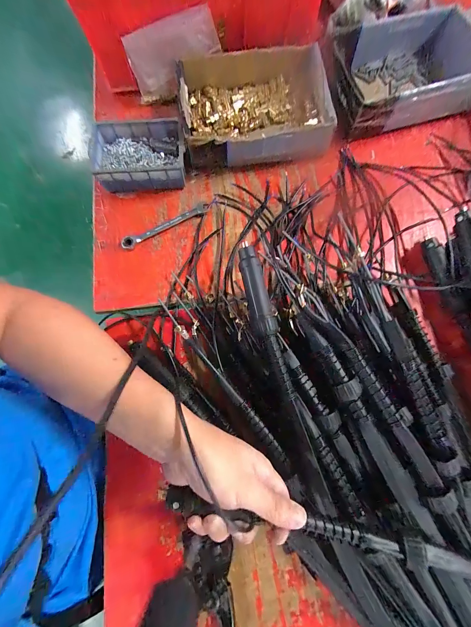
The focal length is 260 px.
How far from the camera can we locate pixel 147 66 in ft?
1.592

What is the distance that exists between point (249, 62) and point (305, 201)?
0.852 feet

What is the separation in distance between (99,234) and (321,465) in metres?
0.462

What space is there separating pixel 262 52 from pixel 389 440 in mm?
610

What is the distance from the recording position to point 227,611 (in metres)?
0.302

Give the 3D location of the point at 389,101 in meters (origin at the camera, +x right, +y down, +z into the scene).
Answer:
(0.244, -0.336, 0.413)

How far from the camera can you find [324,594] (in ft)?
1.021

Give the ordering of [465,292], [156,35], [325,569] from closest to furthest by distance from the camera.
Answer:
[325,569], [465,292], [156,35]

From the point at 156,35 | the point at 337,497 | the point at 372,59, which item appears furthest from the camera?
the point at 372,59

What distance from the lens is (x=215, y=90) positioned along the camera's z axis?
0.475 m

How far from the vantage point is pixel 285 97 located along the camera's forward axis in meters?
0.471

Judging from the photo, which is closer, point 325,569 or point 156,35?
point 325,569

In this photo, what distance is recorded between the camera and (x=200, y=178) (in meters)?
0.452

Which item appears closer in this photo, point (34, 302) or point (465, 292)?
point (34, 302)

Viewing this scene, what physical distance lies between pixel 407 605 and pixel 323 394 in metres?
0.242

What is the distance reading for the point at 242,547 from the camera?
32.6 cm

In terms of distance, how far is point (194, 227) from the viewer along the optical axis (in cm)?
43.1

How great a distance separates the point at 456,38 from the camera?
1.606 feet

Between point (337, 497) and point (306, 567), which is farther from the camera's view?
point (306, 567)

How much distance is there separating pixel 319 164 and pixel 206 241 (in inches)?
9.58

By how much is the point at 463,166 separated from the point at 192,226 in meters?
0.478

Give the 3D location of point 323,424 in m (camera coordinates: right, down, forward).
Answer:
(0.099, 0.125, 0.294)

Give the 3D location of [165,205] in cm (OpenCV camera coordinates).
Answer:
(-12.0, -18.6, 44.6)
